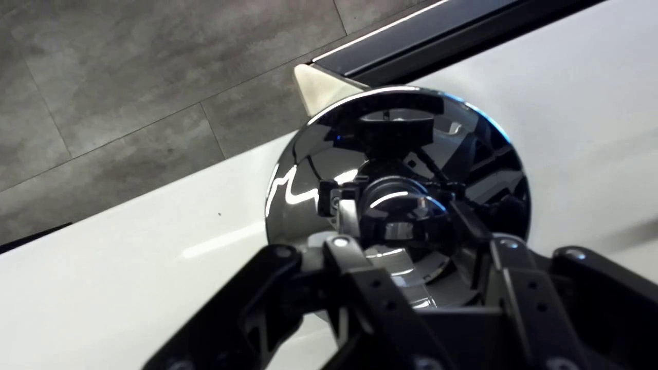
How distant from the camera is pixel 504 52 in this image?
0.194 meters

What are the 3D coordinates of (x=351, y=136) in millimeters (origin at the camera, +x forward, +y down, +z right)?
(180, -24, 10)

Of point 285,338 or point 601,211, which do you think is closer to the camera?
point 285,338

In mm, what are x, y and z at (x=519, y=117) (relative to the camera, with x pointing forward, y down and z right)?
(196, -36, 98)

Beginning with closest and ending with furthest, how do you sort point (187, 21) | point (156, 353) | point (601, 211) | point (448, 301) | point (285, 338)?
point (156, 353) → point (285, 338) → point (448, 301) → point (601, 211) → point (187, 21)

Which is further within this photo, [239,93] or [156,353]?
[239,93]

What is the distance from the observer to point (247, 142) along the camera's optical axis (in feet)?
3.498

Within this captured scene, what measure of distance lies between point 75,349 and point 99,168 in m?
1.046

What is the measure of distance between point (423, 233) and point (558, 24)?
131 mm

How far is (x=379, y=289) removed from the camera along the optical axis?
95mm

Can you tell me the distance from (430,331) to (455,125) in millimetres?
120

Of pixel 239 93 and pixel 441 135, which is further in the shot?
pixel 239 93

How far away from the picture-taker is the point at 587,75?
18.9cm

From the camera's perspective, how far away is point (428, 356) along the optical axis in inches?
2.79

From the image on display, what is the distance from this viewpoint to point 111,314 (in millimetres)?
246

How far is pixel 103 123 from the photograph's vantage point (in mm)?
1115

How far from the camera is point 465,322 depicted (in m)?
0.092

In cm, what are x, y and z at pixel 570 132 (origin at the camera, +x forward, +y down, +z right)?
(19.3, -2.7, 12.3)

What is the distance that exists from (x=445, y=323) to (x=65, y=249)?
249 millimetres

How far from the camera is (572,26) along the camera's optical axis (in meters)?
0.188

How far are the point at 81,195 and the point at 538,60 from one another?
4.315ft

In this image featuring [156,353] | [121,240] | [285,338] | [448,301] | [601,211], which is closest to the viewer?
[156,353]

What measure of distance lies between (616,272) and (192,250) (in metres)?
0.207
